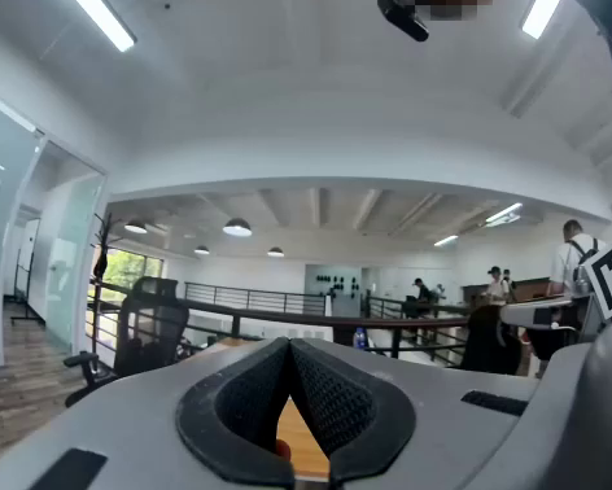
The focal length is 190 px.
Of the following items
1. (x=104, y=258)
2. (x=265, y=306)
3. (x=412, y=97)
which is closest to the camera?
(x=104, y=258)

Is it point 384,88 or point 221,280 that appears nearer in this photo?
point 384,88

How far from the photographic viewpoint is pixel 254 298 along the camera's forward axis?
6935 mm

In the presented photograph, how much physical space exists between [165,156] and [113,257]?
5687mm

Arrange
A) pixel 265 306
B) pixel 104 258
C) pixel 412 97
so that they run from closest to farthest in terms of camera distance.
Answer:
1. pixel 104 258
2. pixel 412 97
3. pixel 265 306

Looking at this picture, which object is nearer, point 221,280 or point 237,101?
point 237,101

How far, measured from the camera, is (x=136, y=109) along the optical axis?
6.163 feet

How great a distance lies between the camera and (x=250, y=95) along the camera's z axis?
1.967m

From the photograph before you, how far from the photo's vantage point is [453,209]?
4678 millimetres

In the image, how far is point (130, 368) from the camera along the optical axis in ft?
2.680

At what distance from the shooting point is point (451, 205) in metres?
4.509

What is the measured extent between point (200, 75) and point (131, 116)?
1189 mm

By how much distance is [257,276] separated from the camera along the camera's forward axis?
7047mm

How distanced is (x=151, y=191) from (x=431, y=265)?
7.943 m

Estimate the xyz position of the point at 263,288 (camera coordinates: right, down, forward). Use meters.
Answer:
(-1.524, 1.605, 6.952)

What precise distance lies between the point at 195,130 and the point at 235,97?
650 millimetres

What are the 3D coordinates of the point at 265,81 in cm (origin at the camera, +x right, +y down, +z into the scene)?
(-46.8, -209.2, 200.8)

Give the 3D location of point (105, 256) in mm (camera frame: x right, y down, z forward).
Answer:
(-2067, 125, 1432)

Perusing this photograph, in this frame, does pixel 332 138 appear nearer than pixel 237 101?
Yes

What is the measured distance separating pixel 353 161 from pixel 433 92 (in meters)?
1.552

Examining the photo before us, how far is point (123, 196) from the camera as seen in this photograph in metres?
1.912

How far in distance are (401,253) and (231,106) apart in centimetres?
671.1

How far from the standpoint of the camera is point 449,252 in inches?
256.09
